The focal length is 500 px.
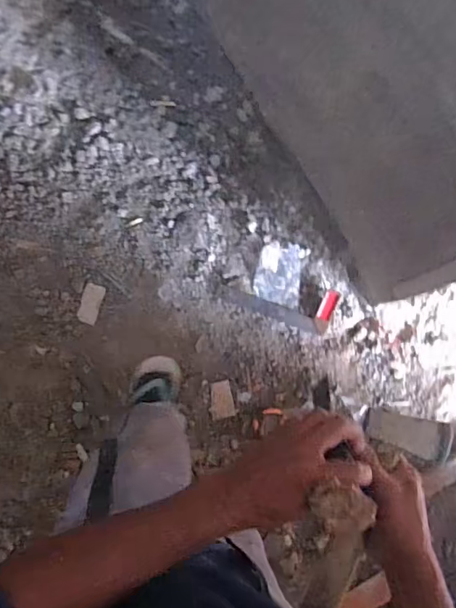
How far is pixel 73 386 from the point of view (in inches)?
53.65

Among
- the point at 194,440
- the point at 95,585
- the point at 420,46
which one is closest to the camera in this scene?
the point at 95,585

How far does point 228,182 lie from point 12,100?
0.59m

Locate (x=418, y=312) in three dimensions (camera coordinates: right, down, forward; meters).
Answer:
(0.560, 0.033, 1.484)

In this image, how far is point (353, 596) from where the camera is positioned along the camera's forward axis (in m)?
0.51

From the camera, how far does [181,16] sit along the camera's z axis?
1426 mm

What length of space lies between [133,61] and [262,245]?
1.930ft

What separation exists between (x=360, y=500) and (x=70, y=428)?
1102mm

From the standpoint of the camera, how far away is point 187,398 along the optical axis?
1.40 meters

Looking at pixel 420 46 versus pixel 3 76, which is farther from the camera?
pixel 3 76

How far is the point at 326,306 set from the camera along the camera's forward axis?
136.8 cm

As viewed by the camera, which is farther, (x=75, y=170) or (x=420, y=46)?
(x=75, y=170)

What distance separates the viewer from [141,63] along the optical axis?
1451 mm

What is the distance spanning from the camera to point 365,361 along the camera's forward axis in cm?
146.0

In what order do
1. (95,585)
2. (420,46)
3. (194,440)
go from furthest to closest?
1. (194,440)
2. (420,46)
3. (95,585)

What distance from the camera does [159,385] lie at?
125.4 centimetres

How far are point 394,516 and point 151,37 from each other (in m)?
1.37

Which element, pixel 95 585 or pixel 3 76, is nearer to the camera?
pixel 95 585

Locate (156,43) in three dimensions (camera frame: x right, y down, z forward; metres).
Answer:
(-0.189, -0.666, 1.448)

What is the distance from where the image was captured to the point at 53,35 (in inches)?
56.45

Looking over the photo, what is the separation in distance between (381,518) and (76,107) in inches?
51.62

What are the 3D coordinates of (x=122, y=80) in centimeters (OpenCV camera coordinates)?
(-28.0, -57.4, 144.1)

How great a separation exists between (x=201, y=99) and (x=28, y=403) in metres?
0.94
